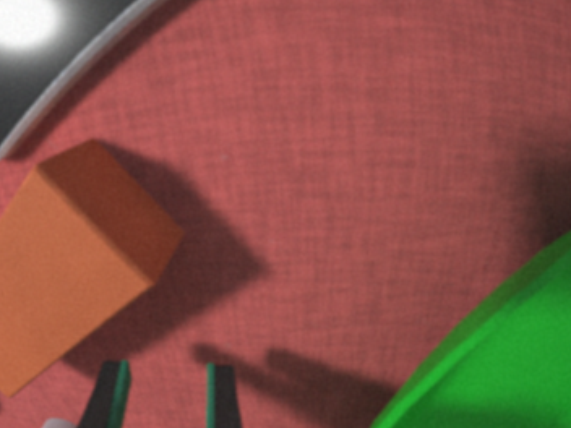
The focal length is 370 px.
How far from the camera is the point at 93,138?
82 millimetres

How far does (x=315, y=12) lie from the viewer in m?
0.07

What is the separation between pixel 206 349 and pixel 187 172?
0.06 meters

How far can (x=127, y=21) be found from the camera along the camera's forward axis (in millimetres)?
67

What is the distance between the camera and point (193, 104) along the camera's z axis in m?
0.08

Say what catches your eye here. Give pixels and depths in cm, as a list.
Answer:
- block (59, 266): 6.6 cm
- bowl (550, 383): 11.0 cm

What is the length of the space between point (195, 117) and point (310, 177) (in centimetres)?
3.0

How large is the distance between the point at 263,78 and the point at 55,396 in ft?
0.48

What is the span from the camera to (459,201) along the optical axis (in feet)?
0.29

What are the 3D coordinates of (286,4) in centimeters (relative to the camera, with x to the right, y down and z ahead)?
(0.2, -4.6, 7.3)

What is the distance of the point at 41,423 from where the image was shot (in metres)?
0.13

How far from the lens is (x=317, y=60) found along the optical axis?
0.08m

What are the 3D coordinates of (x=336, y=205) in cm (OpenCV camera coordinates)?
(1.2, -0.2, 9.0)

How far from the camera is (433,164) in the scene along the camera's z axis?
0.283 feet
